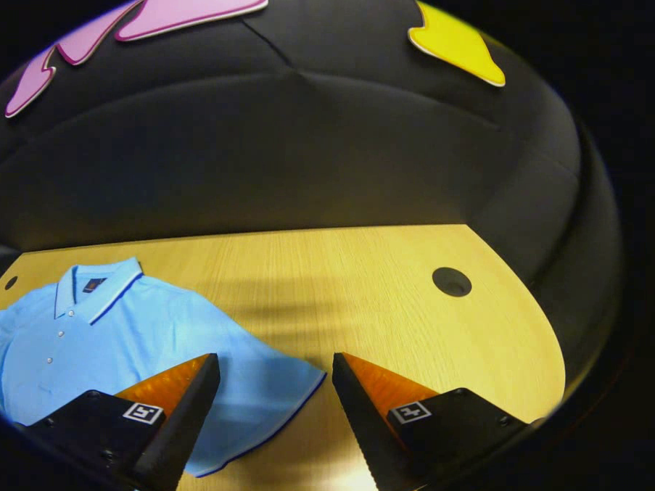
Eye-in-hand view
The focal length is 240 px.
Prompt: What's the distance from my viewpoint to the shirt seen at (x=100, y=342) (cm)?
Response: Maybe 12.9 cm.

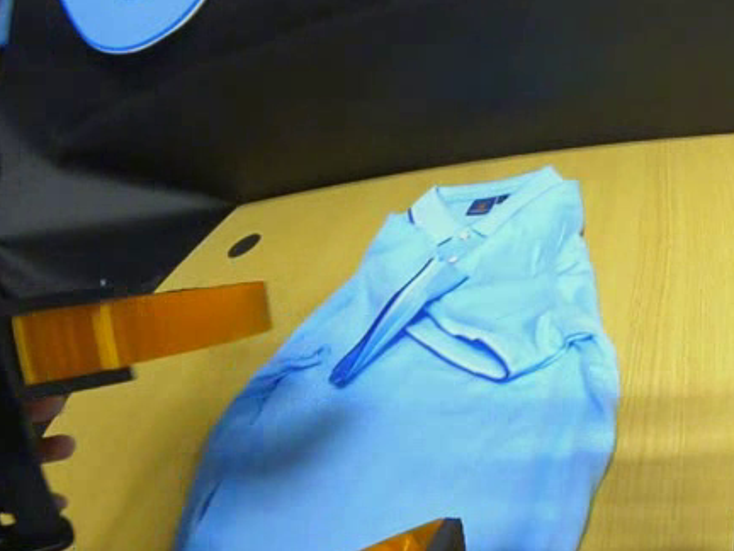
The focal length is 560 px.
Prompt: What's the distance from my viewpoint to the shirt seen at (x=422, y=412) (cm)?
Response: Maybe 36.0 cm.

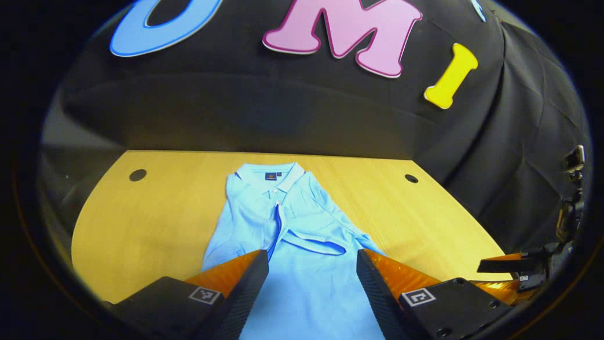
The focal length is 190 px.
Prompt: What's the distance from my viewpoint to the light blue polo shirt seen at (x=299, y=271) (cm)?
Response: Maybe 22.6 cm.

